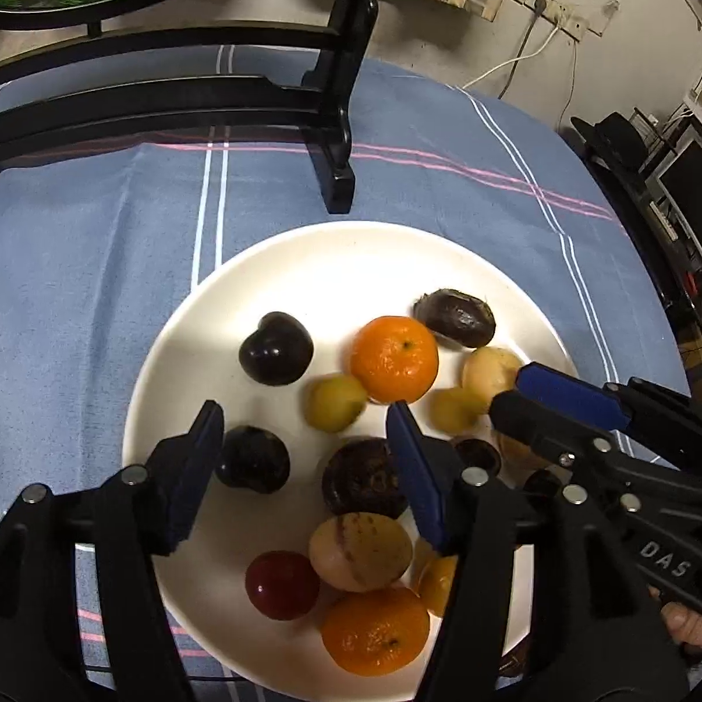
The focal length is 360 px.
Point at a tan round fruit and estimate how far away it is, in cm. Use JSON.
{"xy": [354, 550], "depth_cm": 10.6}
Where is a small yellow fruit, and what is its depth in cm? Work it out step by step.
Location: (338, 398)
Opposite edges: (324, 431), (347, 374)
Span in the image = √((347 - 324)² + (431 - 374)²) = 61 px
Physical span ≈ 2.8 cm
Depth = focal length · physical span / span in the image = 360 · 2.8 / 61 = 16.5 cm
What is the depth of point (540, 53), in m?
0.65
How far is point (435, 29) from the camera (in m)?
0.65
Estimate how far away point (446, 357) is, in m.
0.20
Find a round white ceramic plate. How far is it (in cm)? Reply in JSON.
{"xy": [341, 275], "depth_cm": 19.7}
